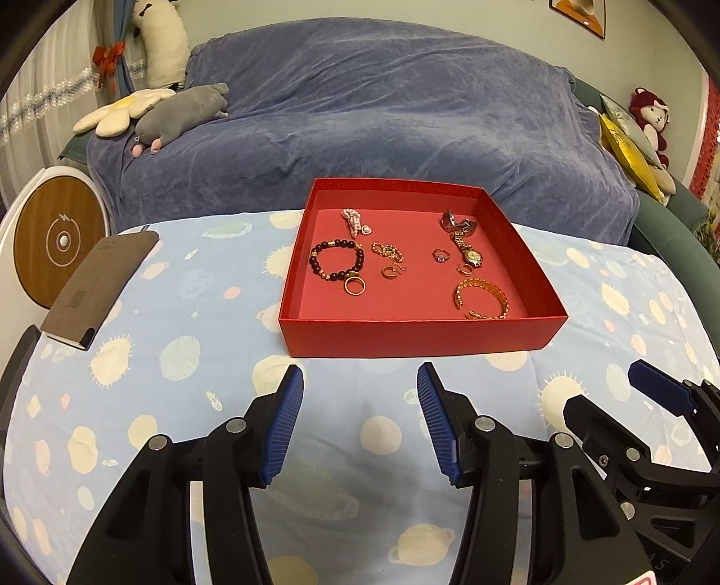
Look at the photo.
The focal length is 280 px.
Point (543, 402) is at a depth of 0.194 metres.
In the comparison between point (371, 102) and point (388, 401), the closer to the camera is point (388, 401).
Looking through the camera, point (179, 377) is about 0.200 metres away.
